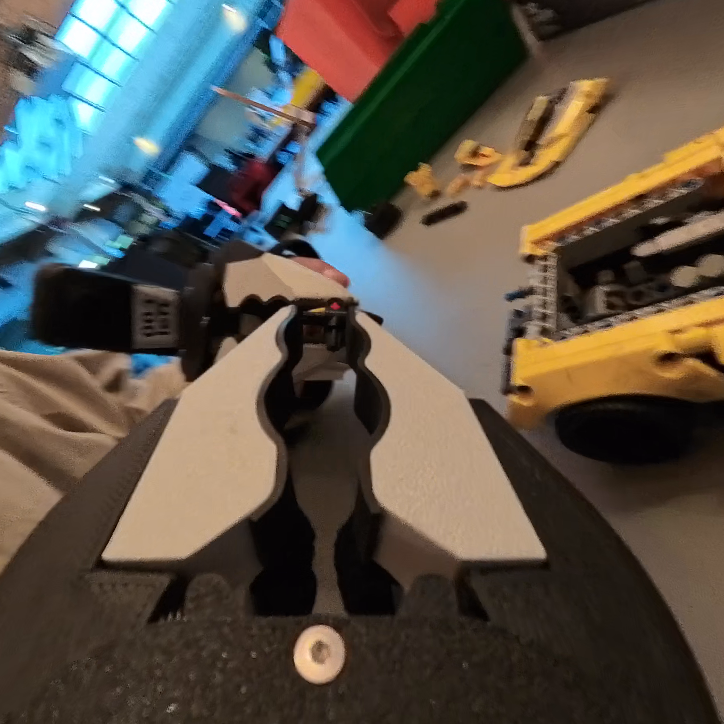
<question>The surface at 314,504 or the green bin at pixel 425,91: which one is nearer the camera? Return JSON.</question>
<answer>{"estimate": "surface at 314,504"}</answer>
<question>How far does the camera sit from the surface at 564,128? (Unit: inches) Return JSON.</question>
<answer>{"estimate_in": 13.9}</answer>
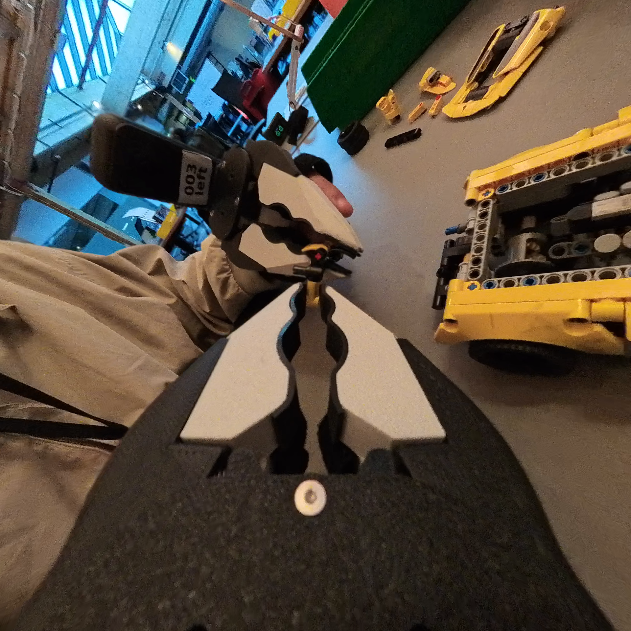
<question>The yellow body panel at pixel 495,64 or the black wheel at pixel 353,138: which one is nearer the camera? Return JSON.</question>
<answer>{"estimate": "yellow body panel"}</answer>
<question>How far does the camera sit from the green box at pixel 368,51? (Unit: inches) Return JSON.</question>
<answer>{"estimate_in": 15.6}</answer>
